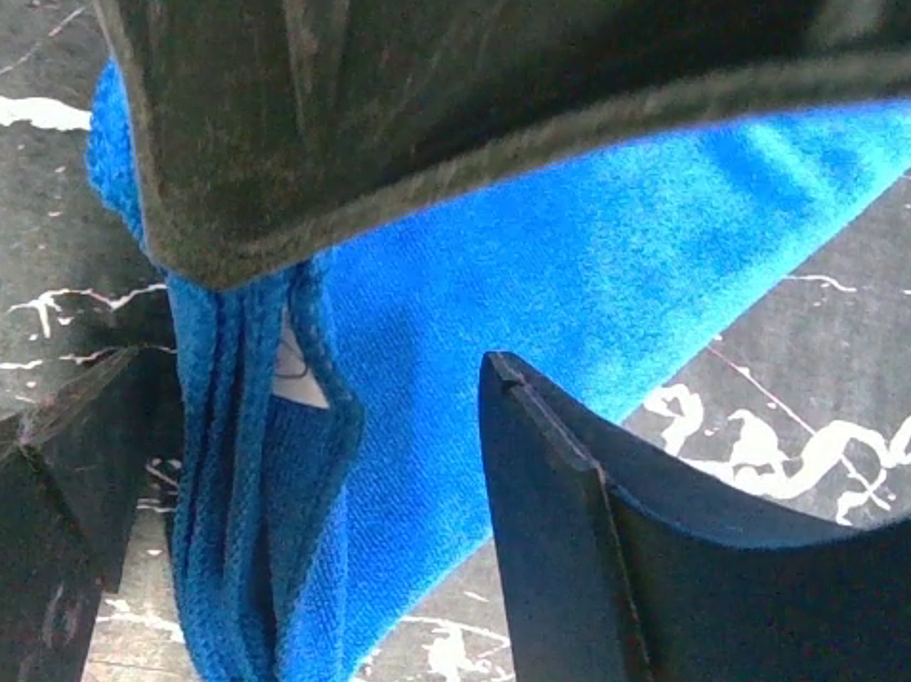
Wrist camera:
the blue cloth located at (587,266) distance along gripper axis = 5 centimeters
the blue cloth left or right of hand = right
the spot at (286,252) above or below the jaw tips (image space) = above
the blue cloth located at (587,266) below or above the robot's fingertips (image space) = above
